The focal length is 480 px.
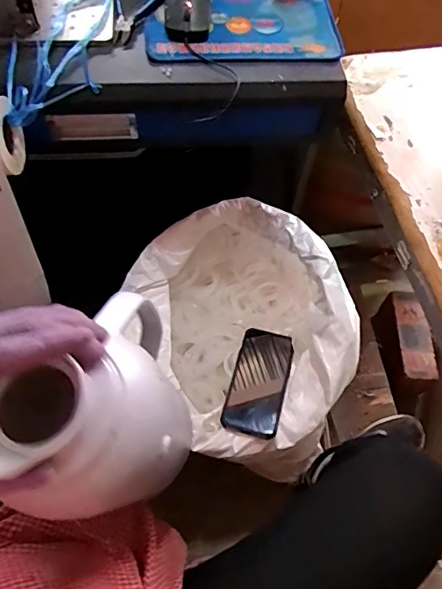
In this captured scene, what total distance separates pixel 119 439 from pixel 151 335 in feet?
0.685

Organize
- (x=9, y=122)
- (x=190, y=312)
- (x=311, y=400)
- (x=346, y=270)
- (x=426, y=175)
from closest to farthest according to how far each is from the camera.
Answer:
(x=9, y=122) < (x=426, y=175) < (x=311, y=400) < (x=190, y=312) < (x=346, y=270)

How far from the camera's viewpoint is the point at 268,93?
57.2cm

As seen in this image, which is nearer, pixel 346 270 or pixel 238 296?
pixel 238 296

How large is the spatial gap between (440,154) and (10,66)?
1.796ft

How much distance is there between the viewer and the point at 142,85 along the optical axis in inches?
22.20

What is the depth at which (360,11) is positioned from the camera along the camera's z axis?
1.231 metres

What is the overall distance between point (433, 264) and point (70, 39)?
0.511 m

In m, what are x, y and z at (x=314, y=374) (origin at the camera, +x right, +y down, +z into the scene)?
(0.143, 0.121, 0.726)

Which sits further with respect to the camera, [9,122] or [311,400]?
[311,400]

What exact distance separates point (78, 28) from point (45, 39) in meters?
0.042

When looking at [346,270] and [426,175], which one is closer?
[426,175]

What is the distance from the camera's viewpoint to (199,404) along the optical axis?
0.726 m

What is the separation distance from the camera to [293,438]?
27.80 inches

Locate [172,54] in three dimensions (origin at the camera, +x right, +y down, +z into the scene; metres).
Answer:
(-0.060, -0.297, 0.577)

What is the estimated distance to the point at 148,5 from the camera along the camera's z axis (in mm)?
603

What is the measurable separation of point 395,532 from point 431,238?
31.8cm

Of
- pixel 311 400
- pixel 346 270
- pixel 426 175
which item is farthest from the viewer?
pixel 346 270

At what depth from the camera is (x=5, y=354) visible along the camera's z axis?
29.3 cm

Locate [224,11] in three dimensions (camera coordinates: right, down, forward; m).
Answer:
(0.005, -0.371, 0.607)

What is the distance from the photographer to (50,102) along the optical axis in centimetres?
54.9

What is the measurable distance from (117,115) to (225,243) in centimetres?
29.9

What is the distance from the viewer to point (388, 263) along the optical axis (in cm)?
134.9
